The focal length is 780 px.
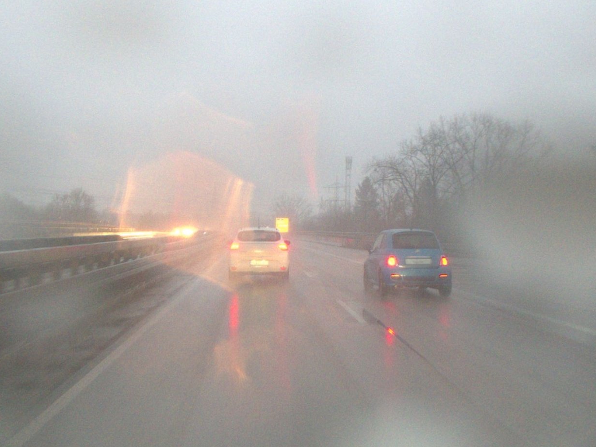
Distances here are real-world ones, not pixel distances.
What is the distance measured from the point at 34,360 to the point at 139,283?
9.86 m

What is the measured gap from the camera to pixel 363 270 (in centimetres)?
1681

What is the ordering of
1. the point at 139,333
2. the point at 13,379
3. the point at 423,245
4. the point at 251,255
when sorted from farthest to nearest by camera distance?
1. the point at 251,255
2. the point at 423,245
3. the point at 139,333
4. the point at 13,379

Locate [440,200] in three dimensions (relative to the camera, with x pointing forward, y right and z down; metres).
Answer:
(16.81, 3.06, -0.47)

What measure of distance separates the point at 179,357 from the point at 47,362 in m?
1.51

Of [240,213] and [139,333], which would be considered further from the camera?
[240,213]

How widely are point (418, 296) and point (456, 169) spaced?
271 cm

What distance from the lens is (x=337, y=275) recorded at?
664 inches

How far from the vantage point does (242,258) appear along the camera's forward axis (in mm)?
20958

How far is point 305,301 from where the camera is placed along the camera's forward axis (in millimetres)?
20846

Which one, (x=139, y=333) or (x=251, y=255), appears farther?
(x=251, y=255)

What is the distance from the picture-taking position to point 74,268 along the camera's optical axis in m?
17.0

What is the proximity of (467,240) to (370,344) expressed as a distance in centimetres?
296

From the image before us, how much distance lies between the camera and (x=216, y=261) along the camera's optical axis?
2084cm

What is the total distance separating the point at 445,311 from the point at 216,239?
687 cm

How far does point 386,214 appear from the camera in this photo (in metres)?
16.8

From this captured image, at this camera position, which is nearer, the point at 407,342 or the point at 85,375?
the point at 85,375

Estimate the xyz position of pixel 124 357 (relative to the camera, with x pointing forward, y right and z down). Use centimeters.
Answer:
(920, -205, 151)

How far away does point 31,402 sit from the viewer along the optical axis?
22.7ft

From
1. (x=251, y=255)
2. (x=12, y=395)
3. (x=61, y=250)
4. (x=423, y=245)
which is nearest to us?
(x=12, y=395)

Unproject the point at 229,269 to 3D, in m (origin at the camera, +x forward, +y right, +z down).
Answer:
(20.88, -1.82, 1.16)

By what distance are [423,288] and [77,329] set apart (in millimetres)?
8045

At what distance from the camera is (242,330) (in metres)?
20.8
